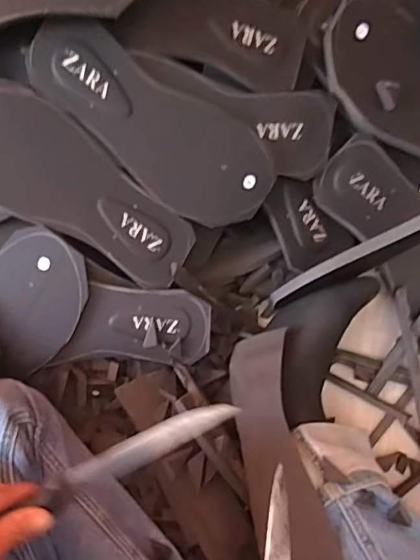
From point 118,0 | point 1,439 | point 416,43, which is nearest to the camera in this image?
point 1,439

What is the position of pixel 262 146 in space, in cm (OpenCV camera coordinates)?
(4.7, -12.4, 51.7)

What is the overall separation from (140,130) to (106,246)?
0.110 meters

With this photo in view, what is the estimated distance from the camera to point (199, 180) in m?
0.509

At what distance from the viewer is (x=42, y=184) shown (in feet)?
1.516

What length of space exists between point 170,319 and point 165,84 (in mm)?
217

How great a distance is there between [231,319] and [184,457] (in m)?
0.171

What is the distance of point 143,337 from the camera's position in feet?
1.624

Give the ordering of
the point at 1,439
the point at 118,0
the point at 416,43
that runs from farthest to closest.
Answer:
1. the point at 416,43
2. the point at 118,0
3. the point at 1,439

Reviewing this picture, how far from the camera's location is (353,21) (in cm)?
53.9

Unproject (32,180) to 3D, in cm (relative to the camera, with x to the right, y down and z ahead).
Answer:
(-16.6, -9.0, 45.9)

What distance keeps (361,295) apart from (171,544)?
12.37 inches

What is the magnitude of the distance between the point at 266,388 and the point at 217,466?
3.58 inches

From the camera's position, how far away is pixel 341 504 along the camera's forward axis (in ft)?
1.420

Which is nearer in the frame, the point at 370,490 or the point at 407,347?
the point at 370,490

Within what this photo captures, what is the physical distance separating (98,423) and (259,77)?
0.379 meters

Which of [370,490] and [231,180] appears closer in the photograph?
[370,490]

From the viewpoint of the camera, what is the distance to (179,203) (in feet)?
1.665

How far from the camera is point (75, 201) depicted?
18.54 inches

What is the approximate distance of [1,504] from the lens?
0.314 metres

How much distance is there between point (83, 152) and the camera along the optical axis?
0.471 meters

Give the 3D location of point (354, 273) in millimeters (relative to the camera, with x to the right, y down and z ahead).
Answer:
(143, -2, 531)

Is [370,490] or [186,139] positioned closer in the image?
[370,490]
